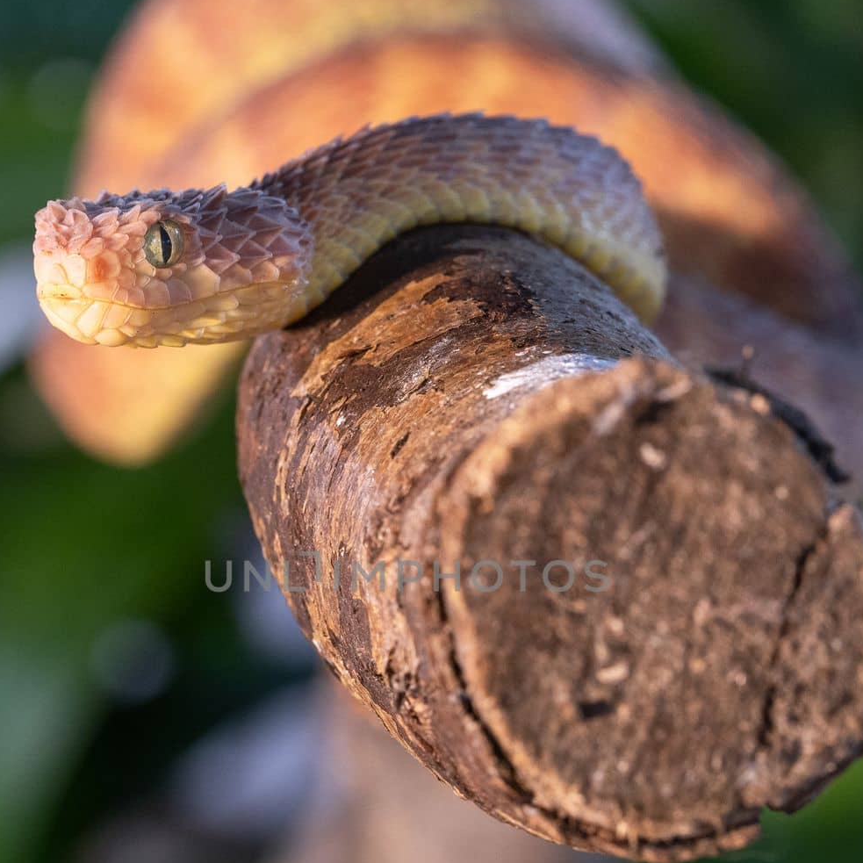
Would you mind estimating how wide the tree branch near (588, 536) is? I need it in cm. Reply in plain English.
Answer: For the tree branch near (588, 536), the width is 4.1 cm.
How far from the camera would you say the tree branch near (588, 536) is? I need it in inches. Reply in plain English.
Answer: The camera is separated from the tree branch near (588, 536) by 7.0 in.
